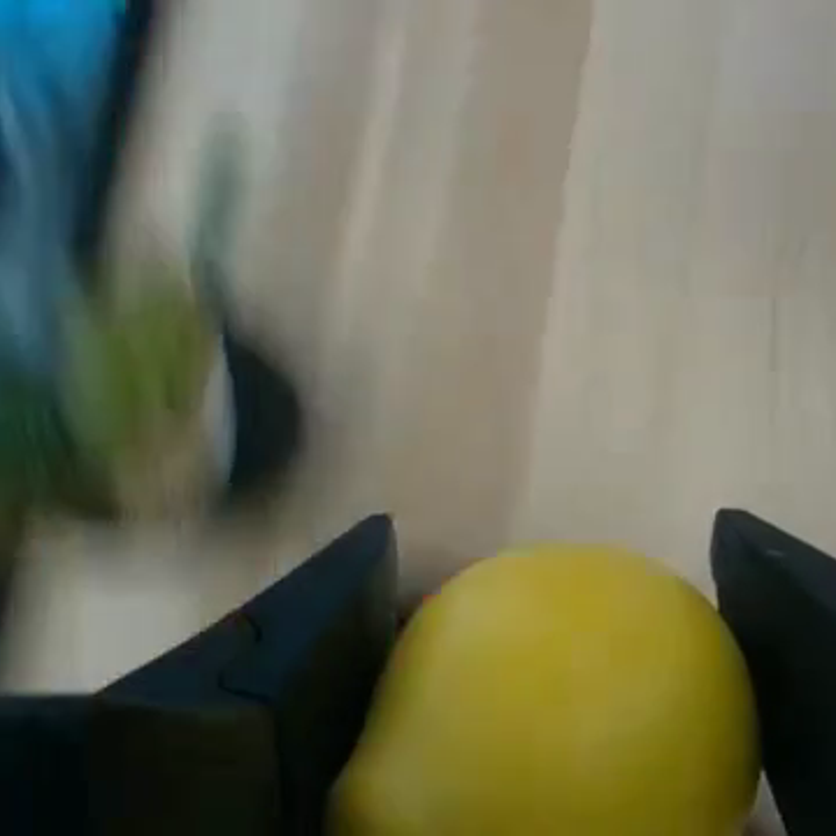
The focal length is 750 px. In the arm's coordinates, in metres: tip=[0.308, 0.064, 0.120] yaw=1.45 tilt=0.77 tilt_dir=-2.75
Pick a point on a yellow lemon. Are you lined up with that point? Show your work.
Yellow lemon: pixel (565, 695)
Spot straight below the gripper: (695, 610)
Error right in the picture ≈ 0.014 m (as if seen from straight overhead; perspective puts the point's pixel left of the landing spot)
Error up in the picture ≈ -0.018 m
Picture right, in the arm's axes = (cos(yaw), sin(yaw)) = (cos(1.45), sin(1.45)) = (0.121, 0.993)
Picture up, in the arm's axes = (-sin(yaw), cos(yaw)) = (-0.993, 0.121)
Move = error right × picture right + error up × picture up = 0.014 × (0.121, 0.993) + (-0.018) × (-0.993, 0.121) = (0.020, 0.012) m
Target = tip + move = (0.308, 0.064) + (0.020, 0.012) = (0.328, 0.076) m
Length of the move = √(0.020² + 0.012²) = 0.023 m
Lined up (within 0.02 m)? 0.023 ≥ 0.02, so no
